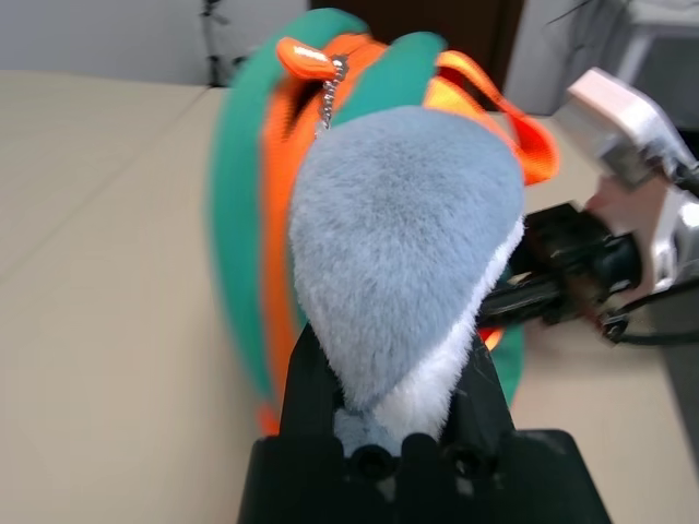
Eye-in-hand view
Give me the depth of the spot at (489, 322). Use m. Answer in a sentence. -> The spot at (489, 322) sits about 0.249 metres away.
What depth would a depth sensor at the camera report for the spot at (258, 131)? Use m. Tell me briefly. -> 0.163 metres from the camera.
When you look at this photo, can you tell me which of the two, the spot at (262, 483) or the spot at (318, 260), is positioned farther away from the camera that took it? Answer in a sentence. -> It's the spot at (318, 260).
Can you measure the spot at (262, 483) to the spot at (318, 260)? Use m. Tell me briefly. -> Roughly 0.046 metres.
